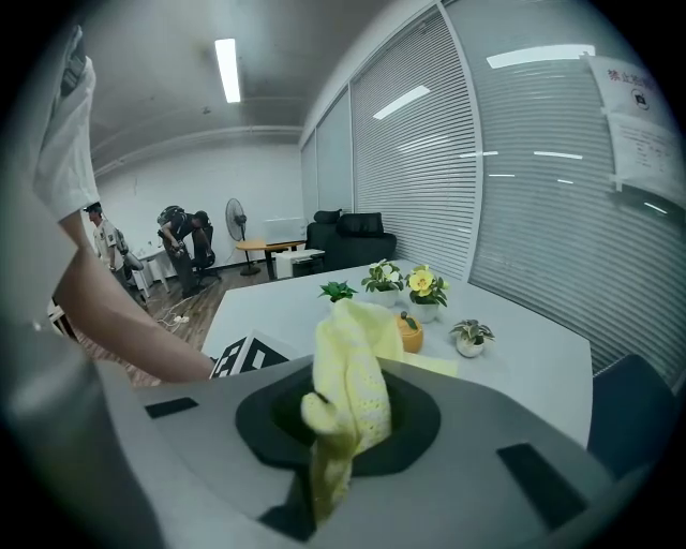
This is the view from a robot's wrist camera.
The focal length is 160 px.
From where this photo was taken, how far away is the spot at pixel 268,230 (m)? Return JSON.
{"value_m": 1.57}

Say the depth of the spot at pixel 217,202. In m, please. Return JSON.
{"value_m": 2.64}

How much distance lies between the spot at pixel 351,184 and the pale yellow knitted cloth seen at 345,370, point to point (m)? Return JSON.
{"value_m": 1.67}

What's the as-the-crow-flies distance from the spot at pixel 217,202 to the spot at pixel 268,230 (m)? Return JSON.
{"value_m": 2.27}

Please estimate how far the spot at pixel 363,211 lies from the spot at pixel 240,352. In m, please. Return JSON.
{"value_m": 1.42}

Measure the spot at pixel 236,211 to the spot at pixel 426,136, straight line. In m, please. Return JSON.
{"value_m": 3.24}

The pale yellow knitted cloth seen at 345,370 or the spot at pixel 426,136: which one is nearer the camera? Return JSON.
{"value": "pale yellow knitted cloth seen at 345,370"}

